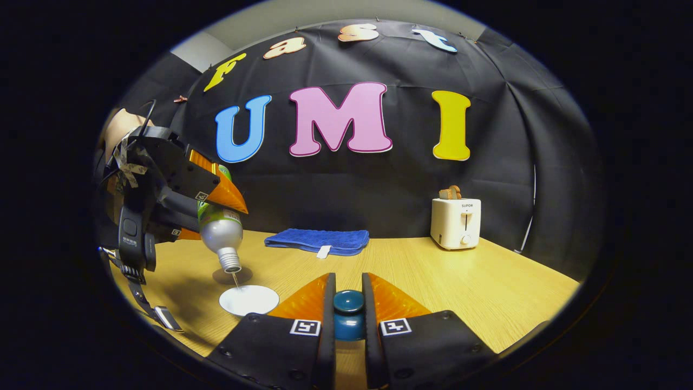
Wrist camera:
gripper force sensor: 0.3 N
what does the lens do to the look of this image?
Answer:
strong fisheye distortion with black edges
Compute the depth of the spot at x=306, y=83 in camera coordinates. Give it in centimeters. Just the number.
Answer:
58.8
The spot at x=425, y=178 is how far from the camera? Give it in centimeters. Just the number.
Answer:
60.5
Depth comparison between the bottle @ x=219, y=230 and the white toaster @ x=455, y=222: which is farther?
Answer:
white toaster
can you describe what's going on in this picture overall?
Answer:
a gripper with orange fingers is in front of a dark blue-green object at a light wooden table, while another gripper on the left tips a bottle over a white round dish. a folded blue cloth and a white toaster sit toward the back. big colorful letters hang on a black curtain behind it all.
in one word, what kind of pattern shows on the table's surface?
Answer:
woodgrain
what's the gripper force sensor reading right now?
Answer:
0.3 N
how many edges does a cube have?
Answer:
a cube has 12 edges.
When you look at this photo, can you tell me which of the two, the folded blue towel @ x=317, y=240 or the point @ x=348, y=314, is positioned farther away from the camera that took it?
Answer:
folded blue towel
